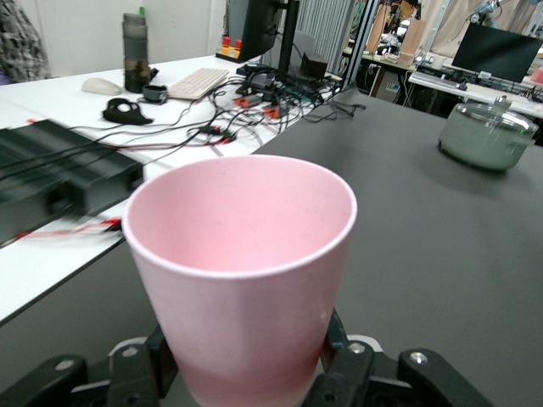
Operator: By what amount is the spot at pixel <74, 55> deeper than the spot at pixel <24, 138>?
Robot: 60.5 in.
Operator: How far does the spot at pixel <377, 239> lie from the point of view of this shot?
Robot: 23.4 in.
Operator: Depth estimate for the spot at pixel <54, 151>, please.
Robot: 21.1 in.
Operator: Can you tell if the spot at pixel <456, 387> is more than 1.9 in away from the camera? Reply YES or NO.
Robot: YES.
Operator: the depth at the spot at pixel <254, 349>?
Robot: 3.6 in.
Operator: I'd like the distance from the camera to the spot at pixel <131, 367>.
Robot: 4.1 in.
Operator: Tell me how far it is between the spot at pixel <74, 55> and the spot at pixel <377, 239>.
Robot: 91.8 in.
